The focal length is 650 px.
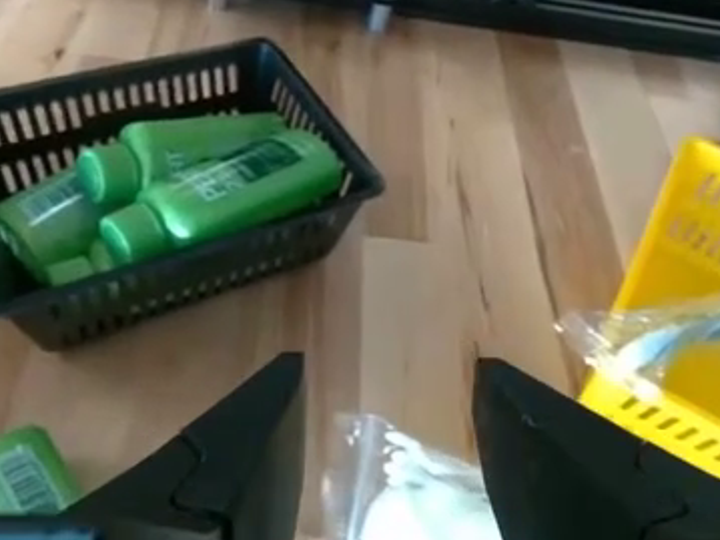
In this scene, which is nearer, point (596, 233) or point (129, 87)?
point (129, 87)

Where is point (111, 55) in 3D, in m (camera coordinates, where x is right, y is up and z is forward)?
(-0.144, 0.124, 0.372)

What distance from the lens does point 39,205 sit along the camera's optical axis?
254mm

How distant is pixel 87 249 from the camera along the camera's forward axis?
0.841 feet

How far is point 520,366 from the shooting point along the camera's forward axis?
28.4 cm

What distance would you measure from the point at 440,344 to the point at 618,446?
210 millimetres

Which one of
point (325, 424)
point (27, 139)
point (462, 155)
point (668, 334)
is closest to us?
point (668, 334)

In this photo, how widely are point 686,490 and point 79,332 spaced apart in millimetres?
227

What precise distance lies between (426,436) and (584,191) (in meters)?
0.180

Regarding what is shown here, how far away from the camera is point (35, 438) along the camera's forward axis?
0.683 feet

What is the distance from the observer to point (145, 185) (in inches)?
9.71

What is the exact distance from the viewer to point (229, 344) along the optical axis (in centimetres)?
26.7

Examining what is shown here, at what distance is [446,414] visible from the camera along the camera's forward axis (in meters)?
0.263

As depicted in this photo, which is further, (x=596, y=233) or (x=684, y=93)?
(x=684, y=93)

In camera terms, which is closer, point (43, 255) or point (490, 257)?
point (43, 255)

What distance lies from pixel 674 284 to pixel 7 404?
0.996ft

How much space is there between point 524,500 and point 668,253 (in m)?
0.283

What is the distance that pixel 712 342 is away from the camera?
0.855 feet

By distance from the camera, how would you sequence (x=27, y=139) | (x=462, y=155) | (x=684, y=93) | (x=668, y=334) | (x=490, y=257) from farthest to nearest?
1. (x=684, y=93)
2. (x=462, y=155)
3. (x=490, y=257)
4. (x=27, y=139)
5. (x=668, y=334)

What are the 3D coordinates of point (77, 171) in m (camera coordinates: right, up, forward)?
(-0.119, 0.041, 0.269)

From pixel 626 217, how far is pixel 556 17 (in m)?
0.171

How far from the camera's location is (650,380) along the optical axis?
0.220 meters

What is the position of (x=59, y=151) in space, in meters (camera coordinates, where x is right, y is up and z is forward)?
(-0.135, 0.053, 0.286)
